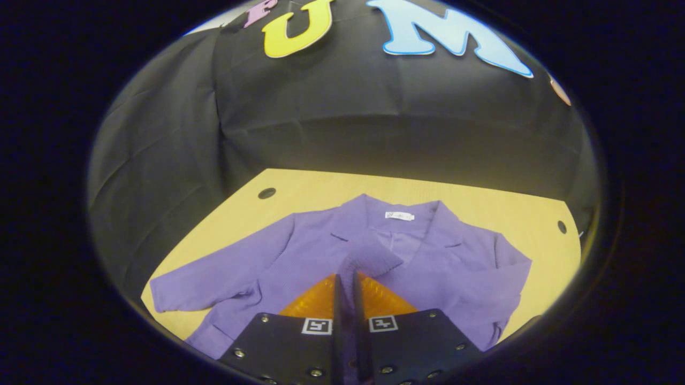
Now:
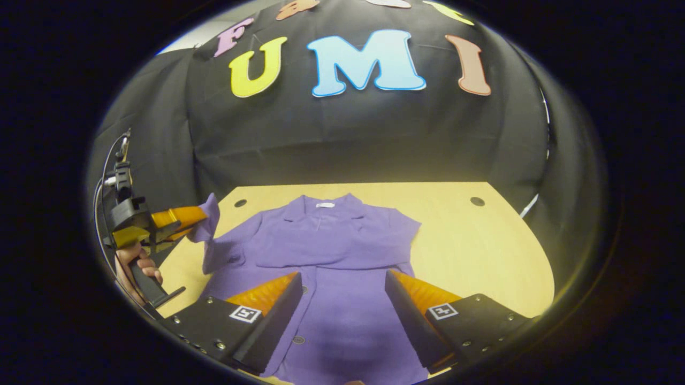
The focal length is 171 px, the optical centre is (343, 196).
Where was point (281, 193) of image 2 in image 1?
[326, 183]
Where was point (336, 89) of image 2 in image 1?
[421, 48]
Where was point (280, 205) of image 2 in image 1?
[326, 206]
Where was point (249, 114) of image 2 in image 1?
[287, 77]
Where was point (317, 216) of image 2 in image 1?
[387, 234]
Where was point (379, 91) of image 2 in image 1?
[482, 63]
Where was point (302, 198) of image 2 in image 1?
[362, 199]
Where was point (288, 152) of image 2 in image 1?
[342, 127]
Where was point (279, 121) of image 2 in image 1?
[332, 83]
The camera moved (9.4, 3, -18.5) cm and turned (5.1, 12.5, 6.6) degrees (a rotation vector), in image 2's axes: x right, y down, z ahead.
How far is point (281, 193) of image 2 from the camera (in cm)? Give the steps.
Same point in image 1: (326, 183)
Lens distortion: small
With the camera's turn undone = (326, 183) rotated by (-5.1, -12.5, -6.6) degrees = (286, 202)
Parallax in y = 202 - 193 = 9 px, too small to triangulate
Estimated depth ≈ 60.6 cm
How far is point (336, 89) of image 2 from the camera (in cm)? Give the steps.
Same point in image 1: (421, 48)
Lens distortion: too large to triangulate
Estimated depth ≈ 43.1 cm
